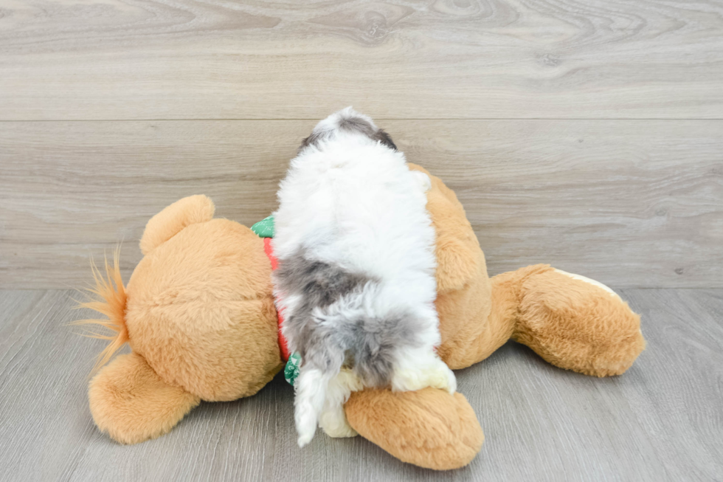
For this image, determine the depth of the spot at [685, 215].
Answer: 0.680 m.
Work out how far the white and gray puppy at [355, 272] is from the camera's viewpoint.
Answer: 0.437 m.
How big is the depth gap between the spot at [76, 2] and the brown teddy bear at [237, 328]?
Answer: 0.110 m.
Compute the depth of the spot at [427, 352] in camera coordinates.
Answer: 0.444 m.
